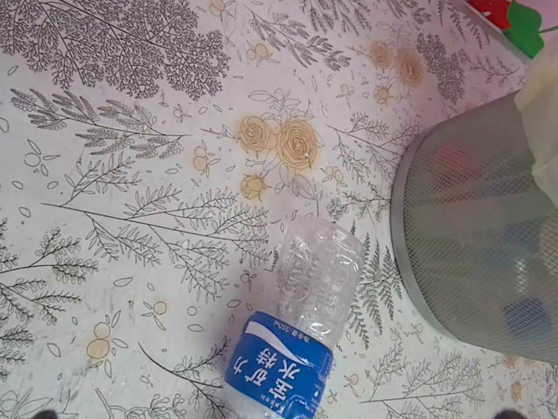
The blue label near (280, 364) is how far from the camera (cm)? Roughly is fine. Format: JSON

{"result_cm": 24}

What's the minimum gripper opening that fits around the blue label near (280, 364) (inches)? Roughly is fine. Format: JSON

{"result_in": 2}

